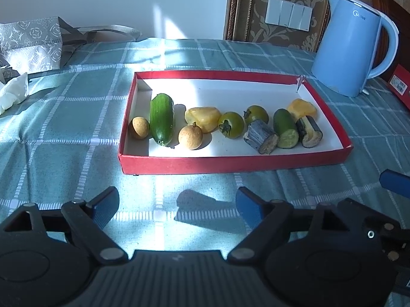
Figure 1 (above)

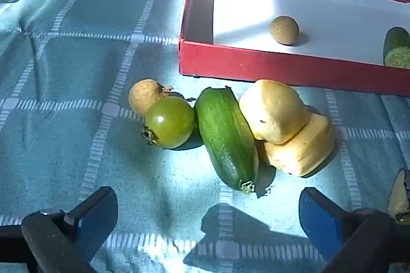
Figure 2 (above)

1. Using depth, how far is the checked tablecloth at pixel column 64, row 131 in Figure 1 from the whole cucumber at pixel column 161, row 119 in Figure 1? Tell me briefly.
Estimated: 14.3cm.
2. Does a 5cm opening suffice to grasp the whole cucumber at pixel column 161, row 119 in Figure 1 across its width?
Yes.
